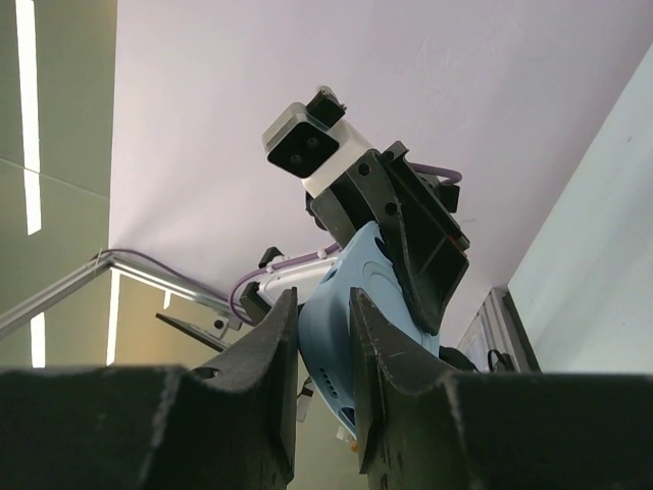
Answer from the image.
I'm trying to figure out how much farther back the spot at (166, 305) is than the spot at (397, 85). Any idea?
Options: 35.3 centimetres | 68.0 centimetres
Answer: 35.3 centimetres
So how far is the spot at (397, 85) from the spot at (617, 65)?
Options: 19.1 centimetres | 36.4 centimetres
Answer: 36.4 centimetres
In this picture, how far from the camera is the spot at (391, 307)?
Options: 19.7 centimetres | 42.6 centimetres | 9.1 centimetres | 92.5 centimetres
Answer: 19.7 centimetres
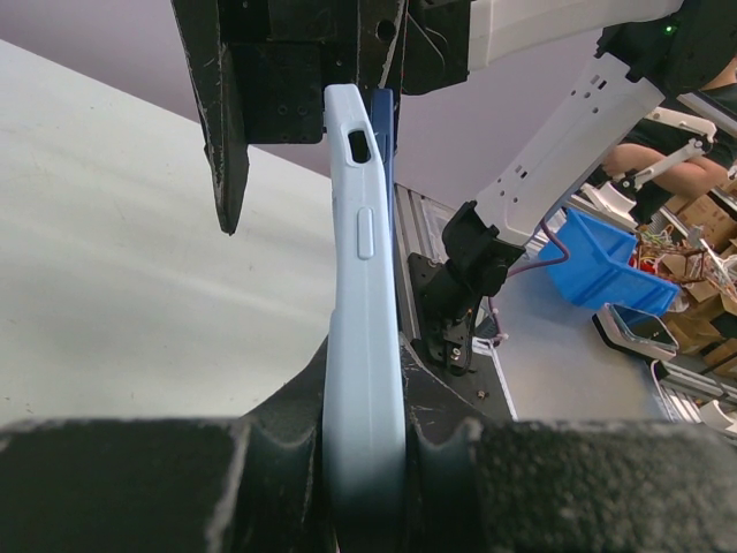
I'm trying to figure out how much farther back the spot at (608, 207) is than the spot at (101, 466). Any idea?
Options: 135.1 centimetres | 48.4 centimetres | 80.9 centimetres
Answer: 135.1 centimetres
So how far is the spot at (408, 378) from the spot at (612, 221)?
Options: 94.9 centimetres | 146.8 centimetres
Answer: 146.8 centimetres
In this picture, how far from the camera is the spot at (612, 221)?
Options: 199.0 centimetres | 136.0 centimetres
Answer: 136.0 centimetres
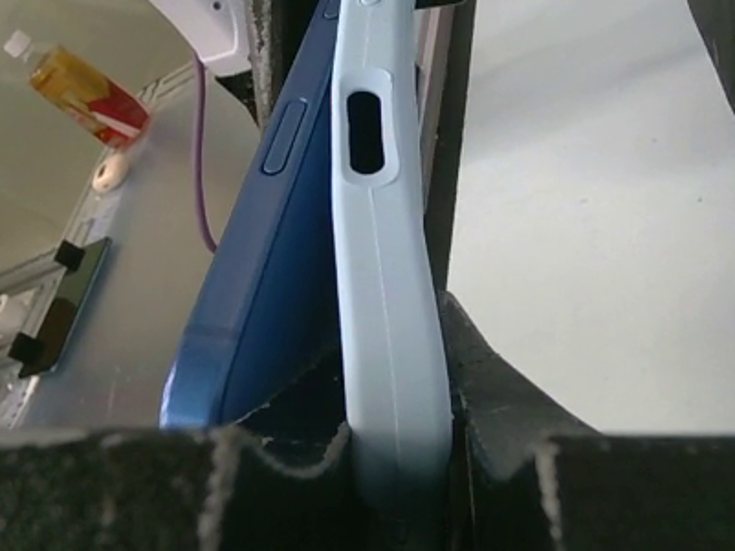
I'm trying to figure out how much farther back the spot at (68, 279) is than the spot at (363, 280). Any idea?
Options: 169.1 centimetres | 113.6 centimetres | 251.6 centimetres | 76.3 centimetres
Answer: 76.3 centimetres
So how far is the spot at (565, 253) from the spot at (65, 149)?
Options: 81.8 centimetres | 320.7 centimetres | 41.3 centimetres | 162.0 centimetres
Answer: 162.0 centimetres
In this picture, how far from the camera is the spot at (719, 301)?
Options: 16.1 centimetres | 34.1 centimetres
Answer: 34.1 centimetres
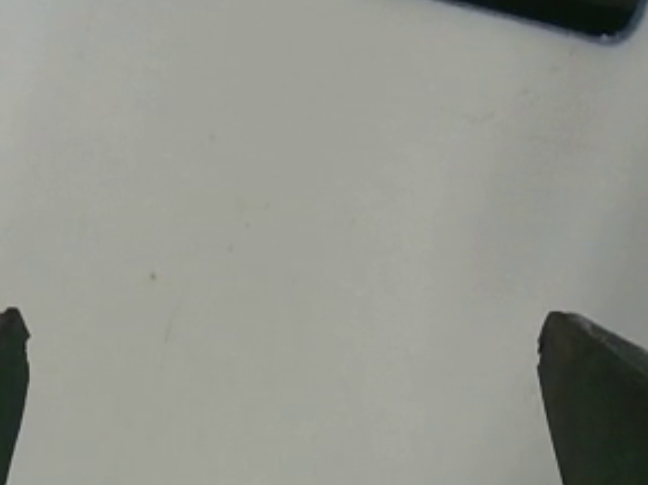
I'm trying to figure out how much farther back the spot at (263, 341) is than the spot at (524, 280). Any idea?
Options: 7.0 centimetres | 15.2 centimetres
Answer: 7.0 centimetres
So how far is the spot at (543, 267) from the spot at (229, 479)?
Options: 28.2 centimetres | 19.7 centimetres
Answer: 19.7 centimetres
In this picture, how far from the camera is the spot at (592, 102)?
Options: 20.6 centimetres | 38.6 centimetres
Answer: 38.6 centimetres
